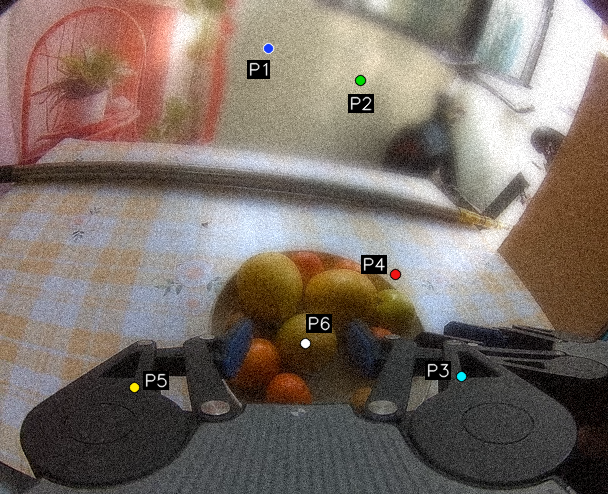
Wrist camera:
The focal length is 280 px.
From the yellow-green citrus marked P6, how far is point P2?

152.9 cm

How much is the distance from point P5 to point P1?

146.3 cm

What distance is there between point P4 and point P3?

29.3 cm

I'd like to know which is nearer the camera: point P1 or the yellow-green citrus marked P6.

the yellow-green citrus marked P6

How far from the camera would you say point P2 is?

129.0 cm

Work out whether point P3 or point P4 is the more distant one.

point P4

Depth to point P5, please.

6.1 cm

